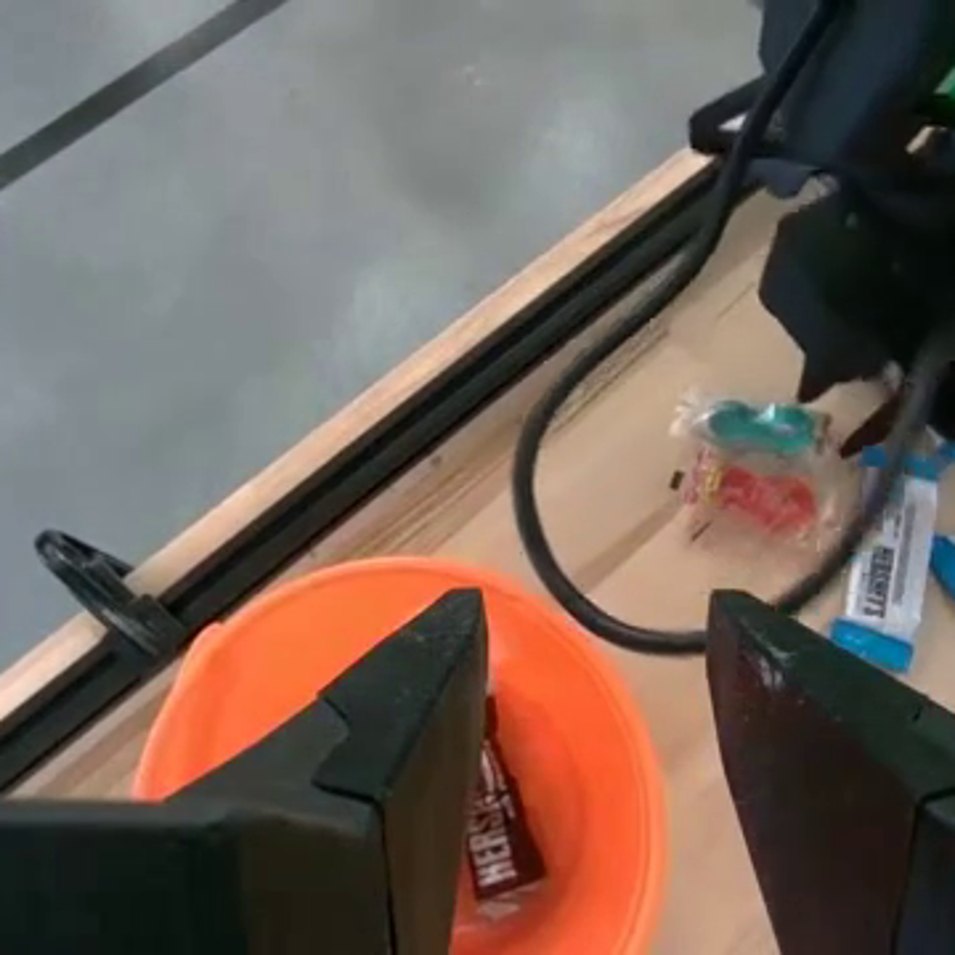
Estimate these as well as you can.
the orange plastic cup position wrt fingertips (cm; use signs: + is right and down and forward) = -9.1, +8.5, +13.3
